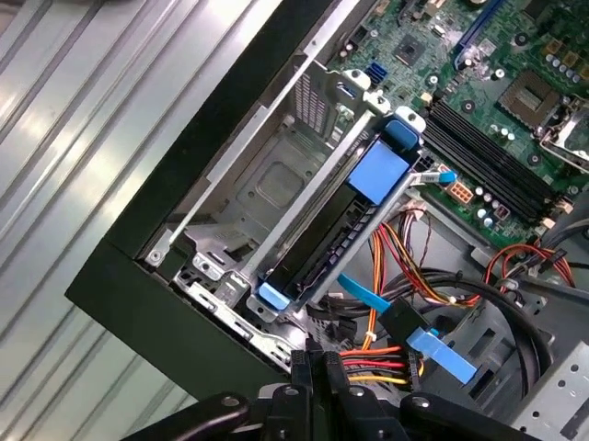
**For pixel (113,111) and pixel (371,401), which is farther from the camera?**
Pixel (113,111).

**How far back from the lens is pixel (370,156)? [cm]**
18.5 cm.

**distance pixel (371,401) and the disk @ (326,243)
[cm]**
9.7 cm.

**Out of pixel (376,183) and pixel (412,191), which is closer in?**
Pixel (376,183).

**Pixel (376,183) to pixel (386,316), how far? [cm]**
6.6 cm.

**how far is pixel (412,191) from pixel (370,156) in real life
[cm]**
16.3 cm.

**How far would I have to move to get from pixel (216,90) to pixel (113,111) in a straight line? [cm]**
22.6 cm.

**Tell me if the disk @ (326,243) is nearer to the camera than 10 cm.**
No.

